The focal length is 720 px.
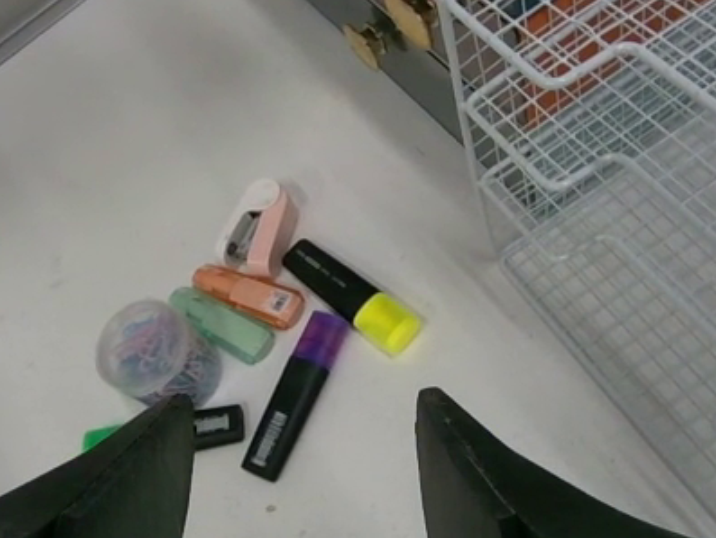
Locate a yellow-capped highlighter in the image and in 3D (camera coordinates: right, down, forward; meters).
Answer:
(354, 296), at (-0.003, 0.017, 0.433)

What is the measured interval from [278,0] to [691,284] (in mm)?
402

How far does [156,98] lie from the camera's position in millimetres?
596

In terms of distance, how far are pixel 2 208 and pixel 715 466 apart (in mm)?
548

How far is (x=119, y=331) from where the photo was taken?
421 millimetres

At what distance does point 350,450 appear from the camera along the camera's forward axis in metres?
0.402

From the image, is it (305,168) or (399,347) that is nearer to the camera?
(399,347)

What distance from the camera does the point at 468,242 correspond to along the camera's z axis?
44.8 cm

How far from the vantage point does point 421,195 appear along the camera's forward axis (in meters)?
0.475

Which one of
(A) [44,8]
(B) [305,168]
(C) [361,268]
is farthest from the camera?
(A) [44,8]

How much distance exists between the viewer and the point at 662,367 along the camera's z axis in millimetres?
379

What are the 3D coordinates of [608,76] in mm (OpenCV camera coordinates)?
(125, -95, 366)

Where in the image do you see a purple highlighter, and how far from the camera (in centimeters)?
(294, 390), 41.4 centimeters

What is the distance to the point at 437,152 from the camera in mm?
488

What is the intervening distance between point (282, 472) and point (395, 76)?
28.2 centimetres

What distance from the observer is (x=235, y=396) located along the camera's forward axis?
0.439 metres

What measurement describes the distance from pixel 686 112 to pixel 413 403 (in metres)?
0.242

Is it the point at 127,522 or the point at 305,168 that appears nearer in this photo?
the point at 127,522

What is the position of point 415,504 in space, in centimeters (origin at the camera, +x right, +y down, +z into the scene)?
(3.1, 12.7, 37.8)

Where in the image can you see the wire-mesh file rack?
[688,237]
